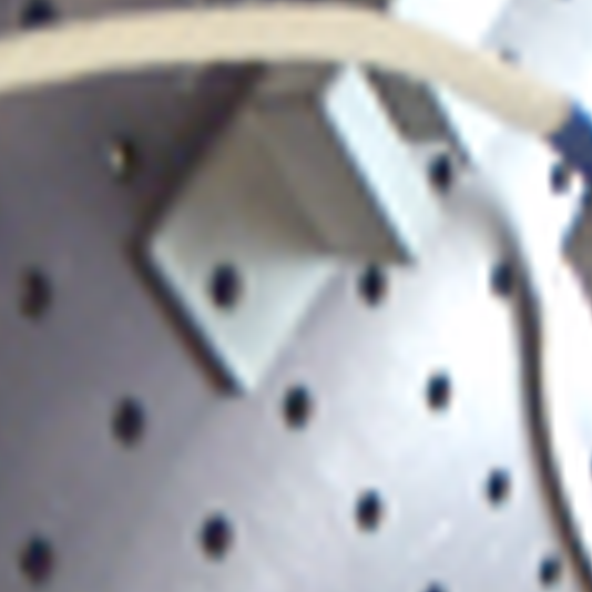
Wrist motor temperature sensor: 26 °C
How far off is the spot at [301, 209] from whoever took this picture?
approx. 201 mm
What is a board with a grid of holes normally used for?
It is normally used for mounting or bolting down parts.
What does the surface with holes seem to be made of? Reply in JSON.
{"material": "metal"}
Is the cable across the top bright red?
No, it's beige.
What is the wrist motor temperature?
26 °C
